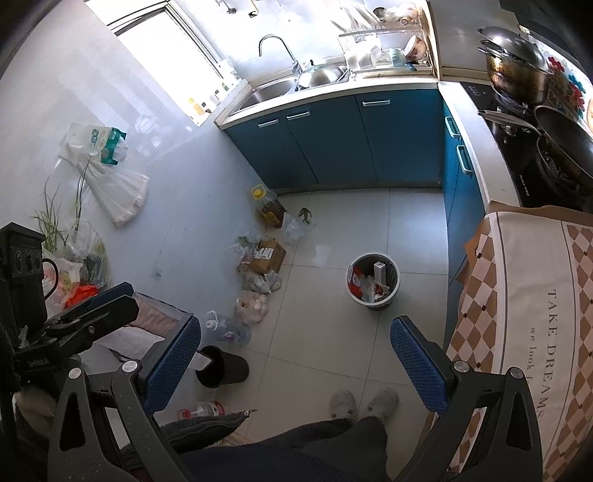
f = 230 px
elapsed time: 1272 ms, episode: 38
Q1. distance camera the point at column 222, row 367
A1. Somewhere near 44.5 inches.

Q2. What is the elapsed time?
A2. 1272 ms

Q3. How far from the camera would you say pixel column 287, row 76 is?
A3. Maybe 48.4 inches.

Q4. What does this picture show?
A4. It shows a small kitchen seen from above, with blue cabinets, a sink, a stove with pots, and open gripper jaws in the foreground.

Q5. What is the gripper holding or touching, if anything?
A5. Nothing that can be seen.

